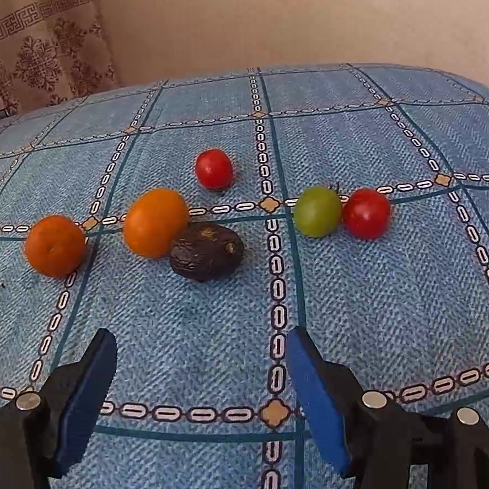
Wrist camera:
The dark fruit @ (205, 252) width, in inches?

1.4in.

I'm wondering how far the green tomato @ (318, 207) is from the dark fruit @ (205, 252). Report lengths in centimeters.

6.7cm.

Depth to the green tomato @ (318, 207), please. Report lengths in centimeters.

17.6cm.

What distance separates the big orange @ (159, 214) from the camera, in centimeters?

18.6cm.

